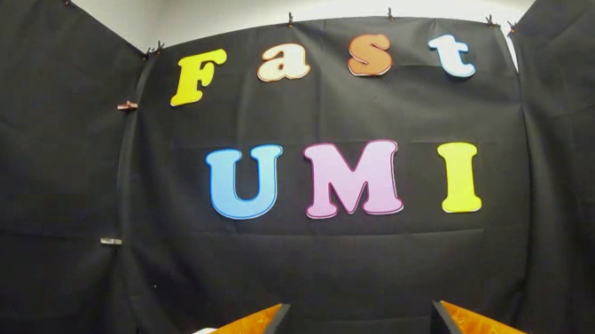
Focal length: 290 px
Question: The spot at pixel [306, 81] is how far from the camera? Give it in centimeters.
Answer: 134.6 cm

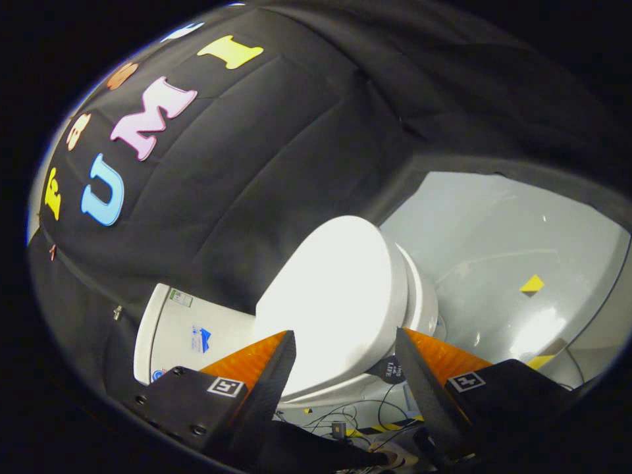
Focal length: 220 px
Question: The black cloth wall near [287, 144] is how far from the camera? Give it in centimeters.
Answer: 77.0 cm

